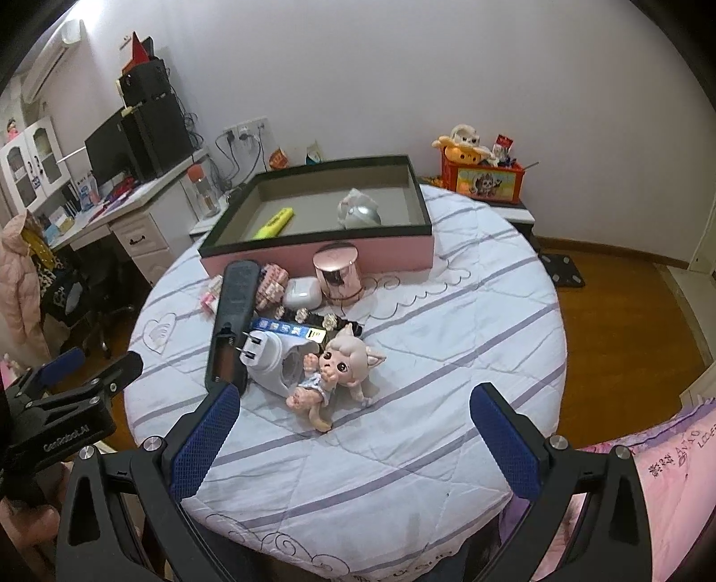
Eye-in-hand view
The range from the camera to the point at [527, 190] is 1118 mm.
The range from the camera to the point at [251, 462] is 186 mm.
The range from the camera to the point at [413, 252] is 290 mm.
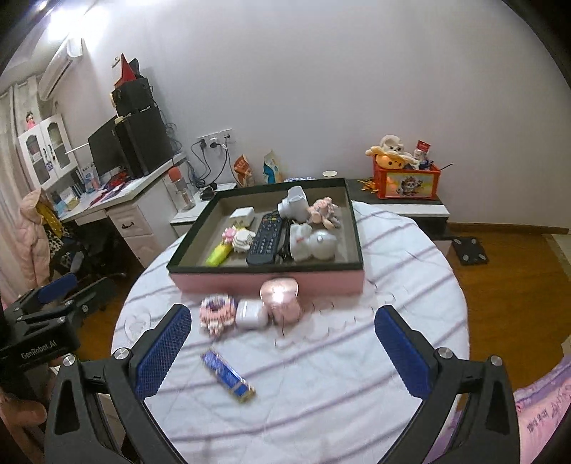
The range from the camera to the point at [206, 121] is 1108 mm.
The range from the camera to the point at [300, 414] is 173 mm.
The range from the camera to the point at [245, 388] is 196 mm.
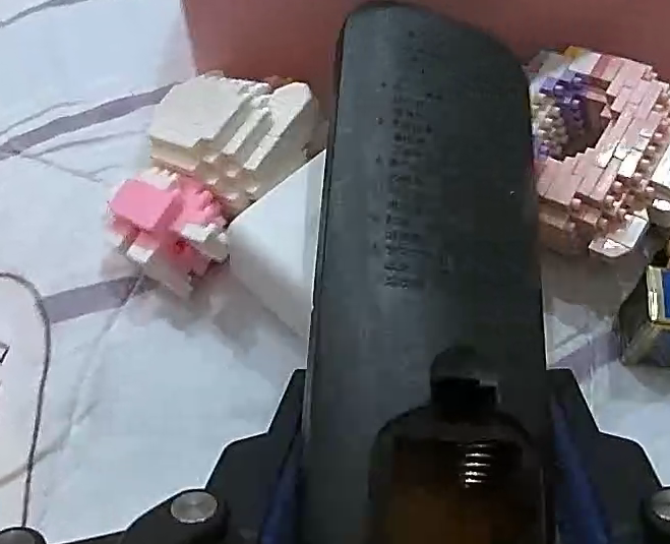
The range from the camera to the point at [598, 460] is 86 mm.
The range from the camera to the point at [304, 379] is 112 mm.
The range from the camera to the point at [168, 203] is 132 mm.
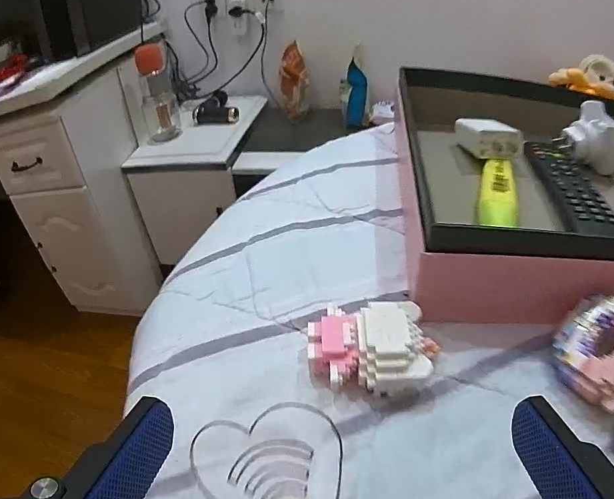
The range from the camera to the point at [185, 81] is 1185 mm.
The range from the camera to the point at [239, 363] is 187 mm.
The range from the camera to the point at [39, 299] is 1265 mm.
